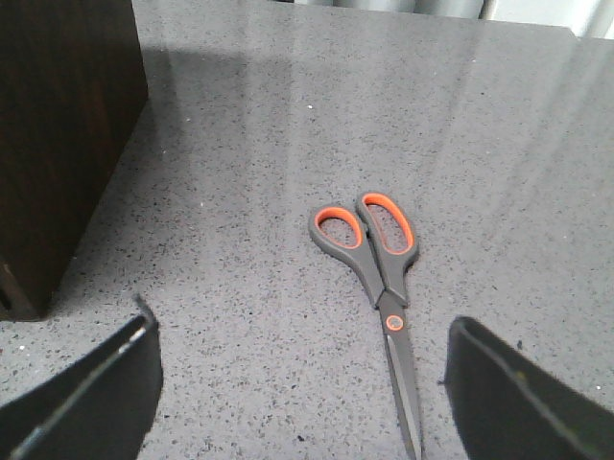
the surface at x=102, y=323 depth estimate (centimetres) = 28.9
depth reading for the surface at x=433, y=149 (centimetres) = 43.8
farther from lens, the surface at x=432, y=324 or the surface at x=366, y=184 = surface at x=366, y=184
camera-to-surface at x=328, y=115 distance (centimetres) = 46.4
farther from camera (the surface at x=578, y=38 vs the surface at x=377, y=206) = surface at x=578, y=38
